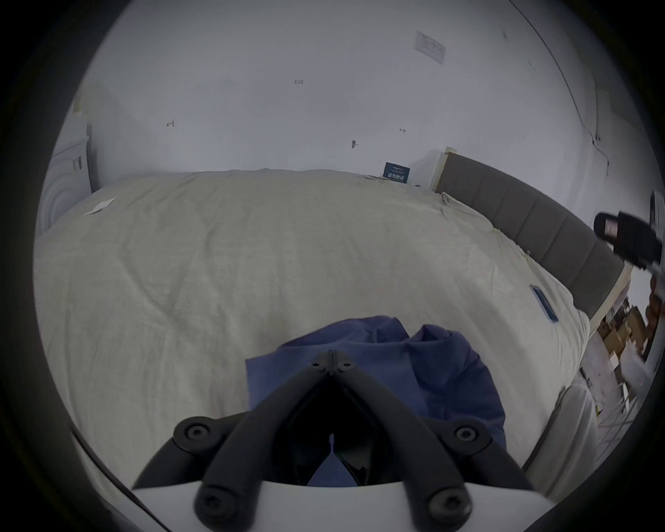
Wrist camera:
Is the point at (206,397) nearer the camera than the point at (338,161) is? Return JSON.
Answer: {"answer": true}
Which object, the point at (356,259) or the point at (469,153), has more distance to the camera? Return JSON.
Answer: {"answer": "point at (469,153)"}
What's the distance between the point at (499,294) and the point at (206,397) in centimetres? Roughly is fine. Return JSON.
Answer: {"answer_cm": 56}
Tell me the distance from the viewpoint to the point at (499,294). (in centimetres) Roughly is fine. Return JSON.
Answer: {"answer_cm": 35}
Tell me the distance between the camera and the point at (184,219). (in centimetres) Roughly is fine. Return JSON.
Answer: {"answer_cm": 34}
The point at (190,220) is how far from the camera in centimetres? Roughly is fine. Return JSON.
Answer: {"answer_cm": 34}
